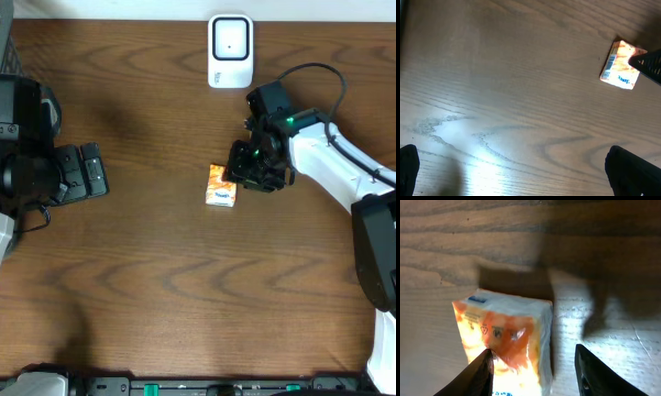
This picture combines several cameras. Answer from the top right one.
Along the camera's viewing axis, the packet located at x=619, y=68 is 34 cm out.
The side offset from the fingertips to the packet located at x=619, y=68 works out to 19 cm right.
